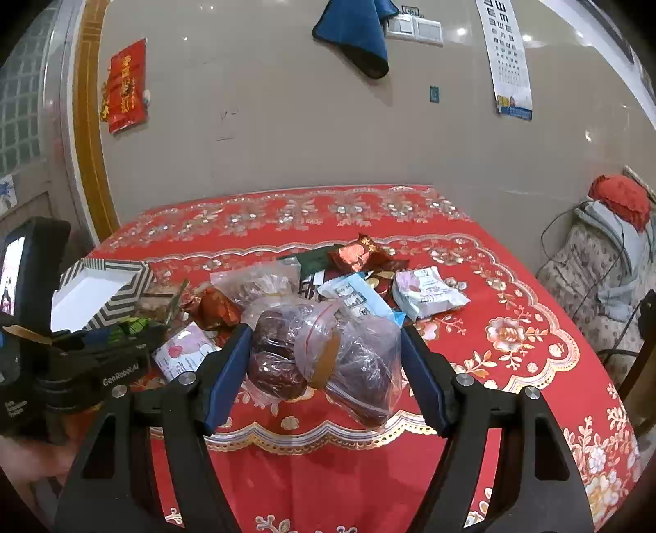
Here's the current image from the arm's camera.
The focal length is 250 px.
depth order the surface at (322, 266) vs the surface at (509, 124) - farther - the surface at (509, 124)
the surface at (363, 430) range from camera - 13.8 cm
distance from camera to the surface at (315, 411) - 15.3 cm
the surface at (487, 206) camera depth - 67.8 cm
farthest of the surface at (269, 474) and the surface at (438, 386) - the surface at (269, 474)
